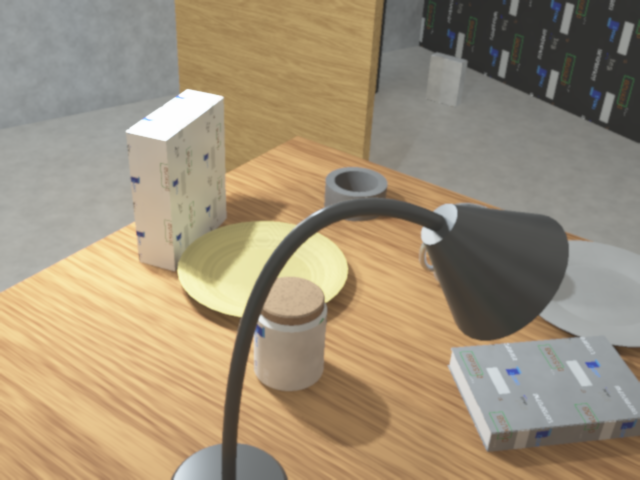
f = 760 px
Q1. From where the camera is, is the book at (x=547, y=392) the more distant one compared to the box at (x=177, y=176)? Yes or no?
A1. no

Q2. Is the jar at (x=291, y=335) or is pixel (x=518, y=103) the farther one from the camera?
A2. pixel (x=518, y=103)

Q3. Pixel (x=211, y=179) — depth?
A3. roughly 1.17 m

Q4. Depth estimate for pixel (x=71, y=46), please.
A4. roughly 3.33 m

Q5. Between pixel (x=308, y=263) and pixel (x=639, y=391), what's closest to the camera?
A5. pixel (x=639, y=391)

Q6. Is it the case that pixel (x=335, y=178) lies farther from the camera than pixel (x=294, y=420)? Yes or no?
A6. yes

